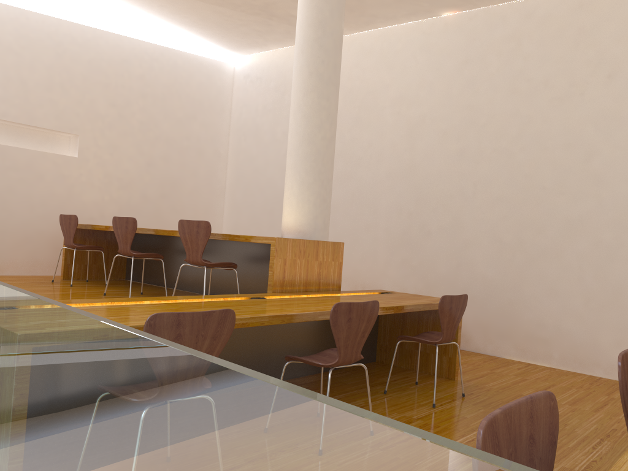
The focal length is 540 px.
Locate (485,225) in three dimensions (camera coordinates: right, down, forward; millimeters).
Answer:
(1695, -94, 5379)

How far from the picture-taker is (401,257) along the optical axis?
5.99 meters

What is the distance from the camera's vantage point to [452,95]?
5.69 metres

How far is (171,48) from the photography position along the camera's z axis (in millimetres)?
7222

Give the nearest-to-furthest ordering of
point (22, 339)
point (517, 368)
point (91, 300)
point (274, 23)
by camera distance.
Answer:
1. point (22, 339)
2. point (91, 300)
3. point (517, 368)
4. point (274, 23)

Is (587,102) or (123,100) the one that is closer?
(587,102)

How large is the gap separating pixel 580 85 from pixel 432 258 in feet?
7.00

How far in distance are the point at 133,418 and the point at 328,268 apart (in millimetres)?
3170

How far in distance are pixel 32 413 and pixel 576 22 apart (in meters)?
5.28

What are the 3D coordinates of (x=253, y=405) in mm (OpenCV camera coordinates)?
(-85, 239, 765)

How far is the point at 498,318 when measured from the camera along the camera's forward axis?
5243mm

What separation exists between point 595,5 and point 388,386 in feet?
12.5

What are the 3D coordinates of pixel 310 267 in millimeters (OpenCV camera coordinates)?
(-25, 232, 3989)

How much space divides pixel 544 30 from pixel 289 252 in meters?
3.37

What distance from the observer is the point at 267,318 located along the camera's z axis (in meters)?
2.58

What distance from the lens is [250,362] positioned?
3506 mm

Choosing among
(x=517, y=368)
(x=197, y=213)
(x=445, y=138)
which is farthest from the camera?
(x=197, y=213)

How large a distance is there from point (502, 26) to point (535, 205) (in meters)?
1.83

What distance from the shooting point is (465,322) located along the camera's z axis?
5455 millimetres

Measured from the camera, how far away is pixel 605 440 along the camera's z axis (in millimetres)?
2976

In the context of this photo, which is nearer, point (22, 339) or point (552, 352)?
point (22, 339)

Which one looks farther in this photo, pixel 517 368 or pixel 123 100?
pixel 123 100

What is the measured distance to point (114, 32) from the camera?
6742 mm
